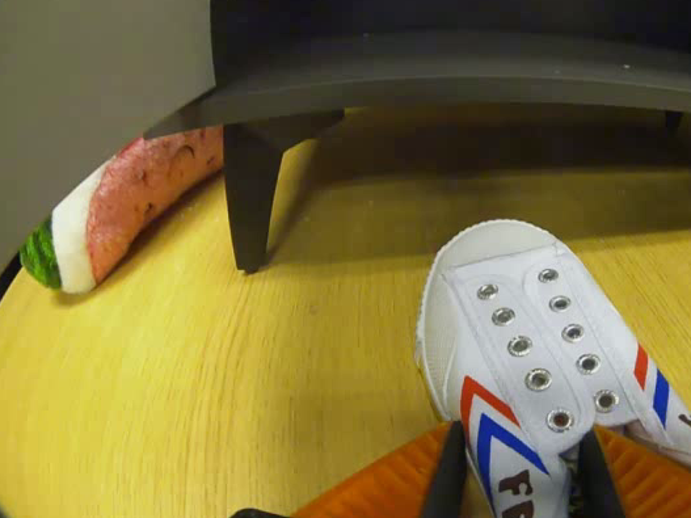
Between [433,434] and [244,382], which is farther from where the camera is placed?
[244,382]

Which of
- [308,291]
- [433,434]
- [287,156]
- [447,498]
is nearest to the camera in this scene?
[447,498]

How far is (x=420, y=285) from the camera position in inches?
9.27

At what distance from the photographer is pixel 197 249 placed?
1.016 ft

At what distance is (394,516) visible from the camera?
0.089m

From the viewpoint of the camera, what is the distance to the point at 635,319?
0.581 feet

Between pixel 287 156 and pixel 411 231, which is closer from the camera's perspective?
pixel 411 231

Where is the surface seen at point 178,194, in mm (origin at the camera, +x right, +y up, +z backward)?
(-156, 61, -355)

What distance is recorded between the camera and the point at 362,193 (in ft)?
1.070

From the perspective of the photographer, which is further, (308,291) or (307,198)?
(307,198)

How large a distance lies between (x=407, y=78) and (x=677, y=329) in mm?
196

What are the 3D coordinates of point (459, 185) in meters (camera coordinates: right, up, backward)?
(0.086, 0.065, -0.311)

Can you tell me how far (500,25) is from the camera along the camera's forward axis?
32.0 centimetres

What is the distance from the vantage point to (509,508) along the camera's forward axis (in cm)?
10.3

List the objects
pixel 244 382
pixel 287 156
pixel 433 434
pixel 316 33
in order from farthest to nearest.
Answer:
pixel 287 156
pixel 316 33
pixel 244 382
pixel 433 434

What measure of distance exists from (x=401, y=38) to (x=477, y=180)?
14.2 cm

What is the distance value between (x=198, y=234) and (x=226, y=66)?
0.523 feet

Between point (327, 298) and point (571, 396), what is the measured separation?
15.1 centimetres

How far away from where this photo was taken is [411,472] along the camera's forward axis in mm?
111

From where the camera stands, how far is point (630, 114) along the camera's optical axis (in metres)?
0.400

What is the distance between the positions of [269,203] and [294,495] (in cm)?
18.5

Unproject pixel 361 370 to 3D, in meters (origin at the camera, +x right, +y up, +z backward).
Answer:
(0.005, -0.060, -0.198)

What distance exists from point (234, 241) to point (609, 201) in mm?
267
